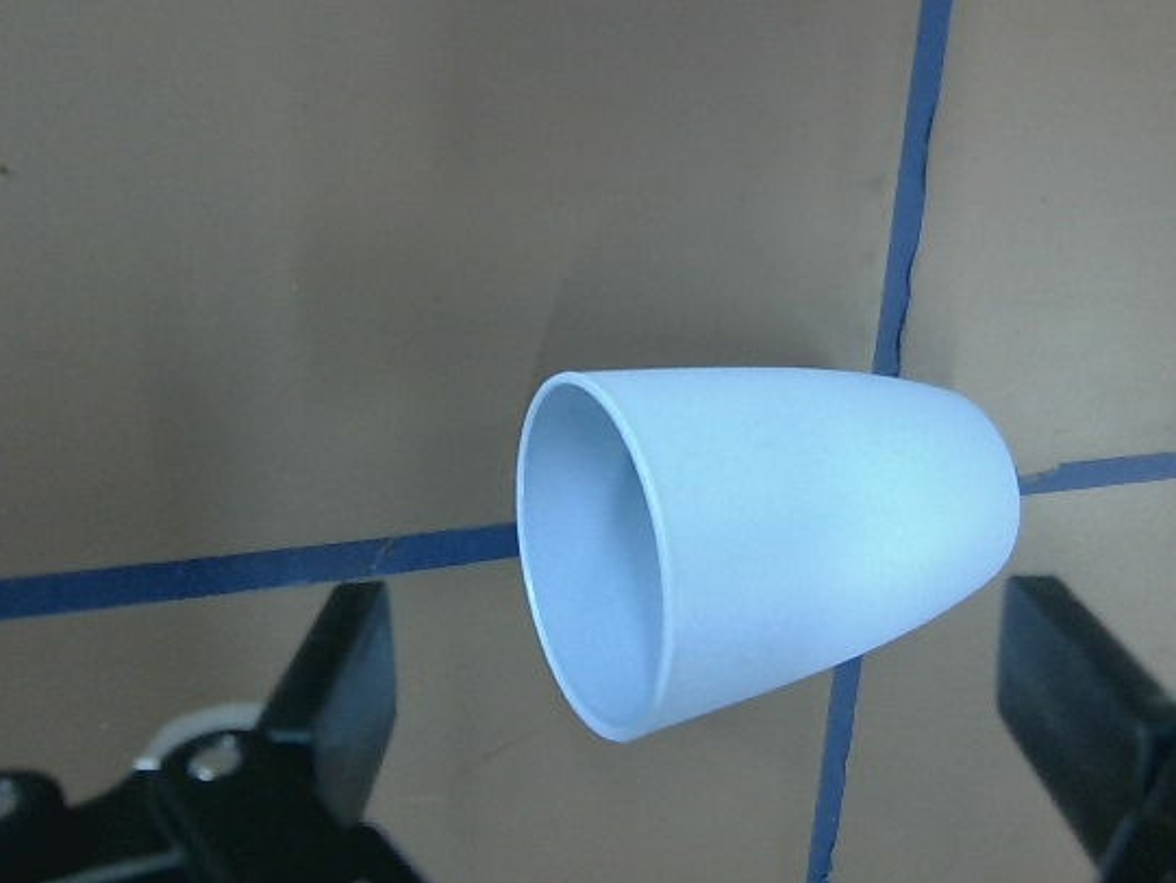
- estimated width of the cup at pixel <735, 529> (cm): 6.8
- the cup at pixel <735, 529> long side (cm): 11.6
